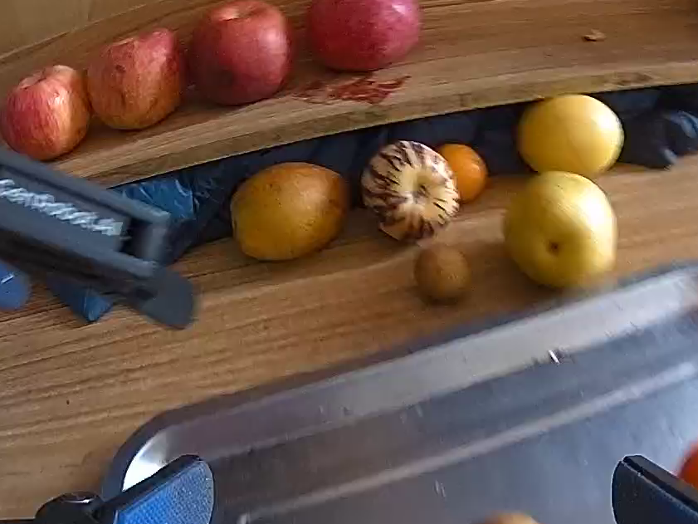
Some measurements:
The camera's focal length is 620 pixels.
**Question:** Which would be harder to squeeze onto a nearly full shelf, the striped fruit at (412, 198) or the small brown fruit at (439, 266)?
**Answer:** the striped fruit

**Question:** Drawing a vertical line through the large yellow-brown fruit at (287, 209), how many of the striped fruit at (412, 198) and the large yellow-brown fruit at (287, 209) lie strictly to its left in the picture: none or one?
**Answer:** none

**Question:** If the wrist camera were rolled a full turn about its viewing axis before the shot, which side of the large yellow-brown fruit at (287, 209) would the striped fruit at (412, 198) appear on, right or left?
**Answer:** right

